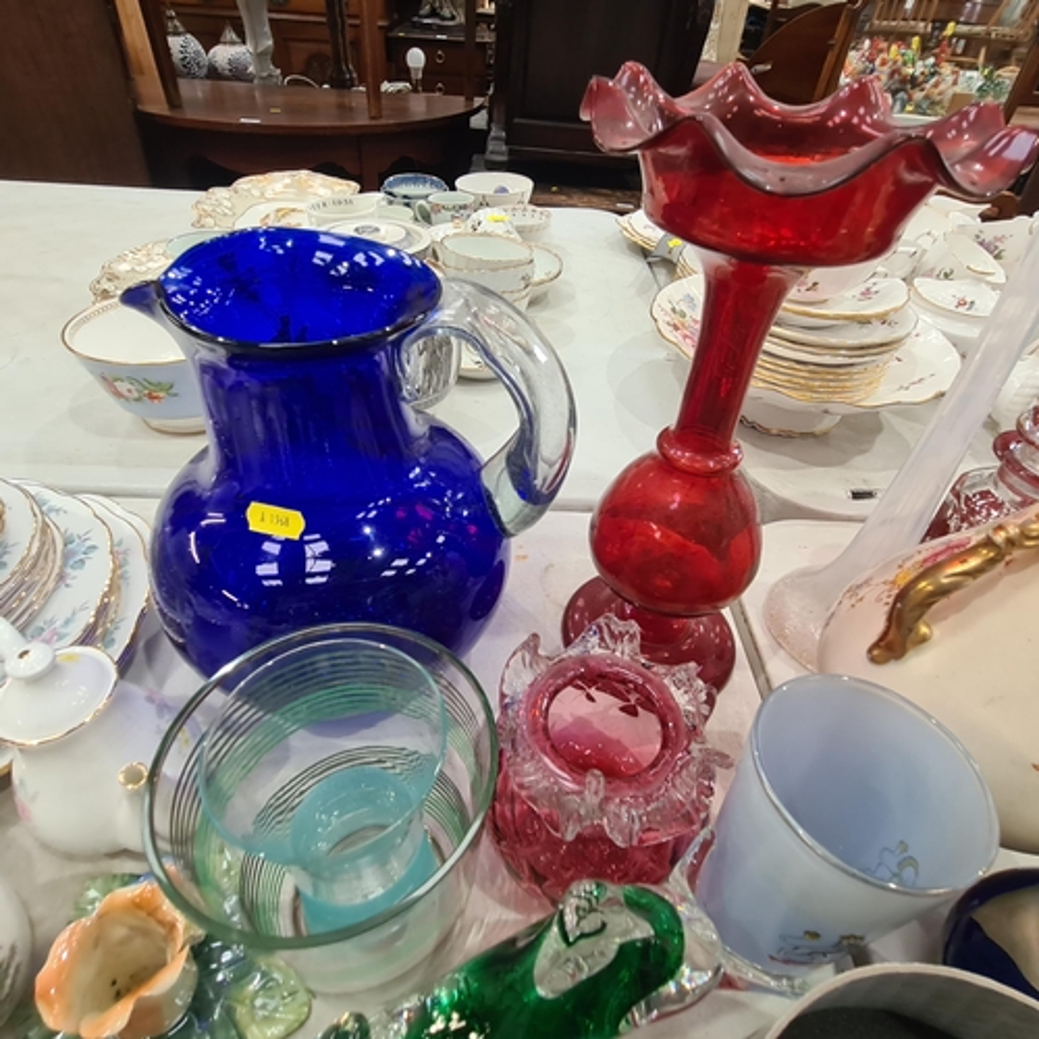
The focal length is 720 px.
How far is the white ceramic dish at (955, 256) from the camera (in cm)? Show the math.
Edges: (918, 267), (1006, 279)
Real size ≈ 9.4 cm
Size in the image = √((1006 - 918)² + (279 - 267)²) = 89 px
Depth = focal length × real size / size in the image = 720 × 9.4 / 89 = 76.0 cm
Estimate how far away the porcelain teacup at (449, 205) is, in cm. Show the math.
Edges: (415, 213), (476, 200)
Real size ≈ 7.5 cm
Size in the image = √((476 - 415)² + (213 - 200)²) = 62 px
Depth = focal length × real size / size in the image = 720 × 7.5 / 62 = 87.1 cm
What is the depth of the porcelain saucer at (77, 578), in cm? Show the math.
Edges: (61, 492), (62, 648)
Real size ≈ 8.2 cm
Size in the image = √((62 - 61)² + (648 - 492)²) = 156 px
Depth = focal length × real size / size in the image = 720 × 8.2 / 156 = 37.8 cm
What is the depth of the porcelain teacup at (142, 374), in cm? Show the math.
Edges: (82, 310), (204, 431)
Real size ≈ 12.5 cm
Size in the image = √((204 - 82)² + (431 - 310)²) = 172 px
Depth = focal length × real size / size in the image = 720 × 12.5 / 172 = 52.3 cm
